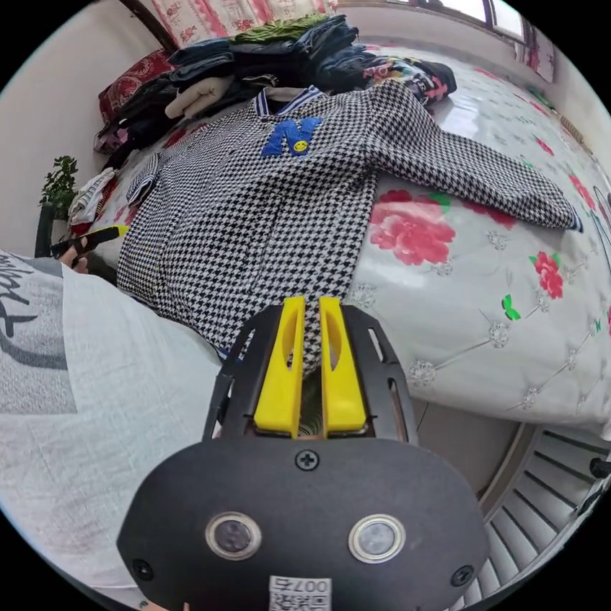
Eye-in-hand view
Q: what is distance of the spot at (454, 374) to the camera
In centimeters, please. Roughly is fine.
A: Roughly 22cm.
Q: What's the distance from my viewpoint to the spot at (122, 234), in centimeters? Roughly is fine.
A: Maybe 49cm.
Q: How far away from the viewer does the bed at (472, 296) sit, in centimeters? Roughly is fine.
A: Depth: 23cm.
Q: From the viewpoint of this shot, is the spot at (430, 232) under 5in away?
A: No.
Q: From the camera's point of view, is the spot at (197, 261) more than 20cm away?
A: Yes.
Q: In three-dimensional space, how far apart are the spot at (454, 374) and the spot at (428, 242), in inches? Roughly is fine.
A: Best guess: 8in.
